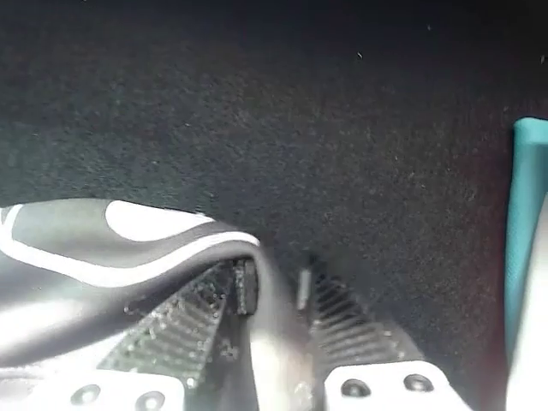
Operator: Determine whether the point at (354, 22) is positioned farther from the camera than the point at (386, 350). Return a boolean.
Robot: true
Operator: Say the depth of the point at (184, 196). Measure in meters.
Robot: 0.197 meters
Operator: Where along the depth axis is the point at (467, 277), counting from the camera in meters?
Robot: 0.186 meters
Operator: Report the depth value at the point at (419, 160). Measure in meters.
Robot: 0.194 meters
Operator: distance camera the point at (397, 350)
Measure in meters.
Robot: 0.085 meters
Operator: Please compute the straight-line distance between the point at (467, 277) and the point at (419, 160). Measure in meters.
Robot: 0.061 meters
